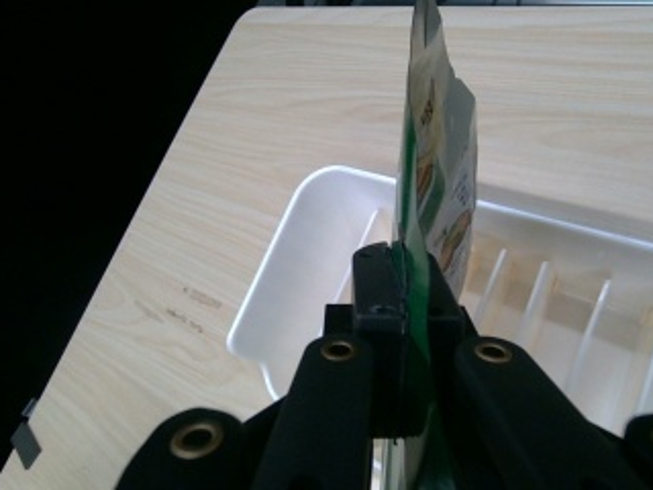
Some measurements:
Input: i need the depth for the white ribbed plastic tray located at column 564, row 307
Reply in plain English.
Output: The distance from the camera to the white ribbed plastic tray located at column 564, row 307 comes out to 25.5 centimeters.
Input: what is distance between point column 460, row 350 and the white ribbed plastic tray located at column 564, row 307
Reply in plain English.
Output: Between point column 460, row 350 and the white ribbed plastic tray located at column 564, row 307, the distance is 21.9 centimeters.
Input: Is point column 390, row 307 more in the foreground than point column 547, row 21? Yes or no?
Output: yes
Input: How far into the scene is point column 460, row 350, counting from the camera? Reply in plain English.
Output: The z-distance from the camera to point column 460, row 350 is 7.2 centimeters.
Input: Report the depth value at point column 625, row 94. Reply in plain English.
Output: Point column 625, row 94 has a depth from the camera of 28.0 centimeters.
Input: What's the camera's distance to point column 627, row 174? Reply in plain English.
Output: Relative to the camera, point column 627, row 174 sits at a depth of 26.5 centimeters.
Input: What's the depth of point column 31, row 278 in this frame? Reply in plain English.
Output: Looking through the camera, point column 31, row 278 is about 46.8 centimeters away.
